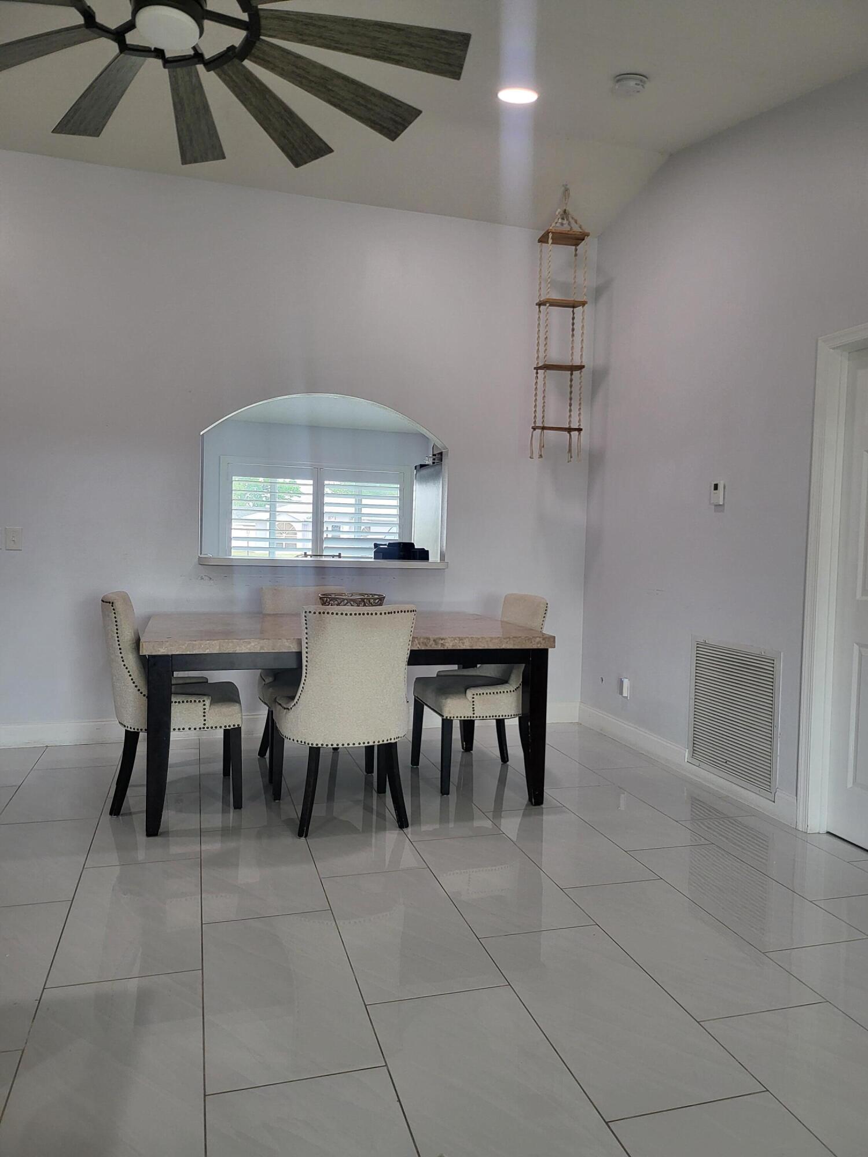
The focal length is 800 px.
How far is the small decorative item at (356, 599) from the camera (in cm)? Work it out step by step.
Endpoints: (318, 599), (384, 599)
Actual size: about 31.7 cm
Size in pixels = 384 - 318 = 66 px
Depth = focal length * actual size / size in pixels = 800 * 31.7 / 66 = 384.2 cm
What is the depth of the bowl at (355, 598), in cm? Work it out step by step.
Endpoints: (318, 599), (384, 599)
Actual size: about 31.7 cm
Size in pixels = 384 - 318 = 66 px
Depth = focal length * actual size / size in pixels = 800 * 31.7 / 66 = 384.2 cm
